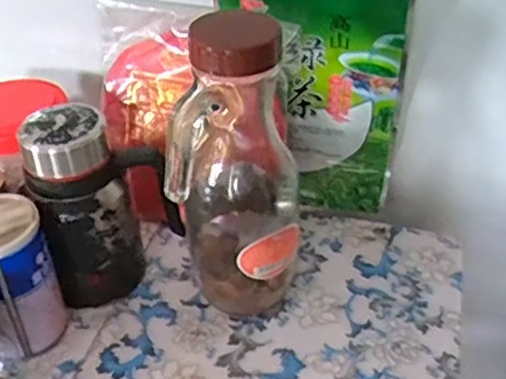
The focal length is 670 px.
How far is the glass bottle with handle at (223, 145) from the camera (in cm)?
52.9
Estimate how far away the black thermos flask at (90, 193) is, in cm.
56.3
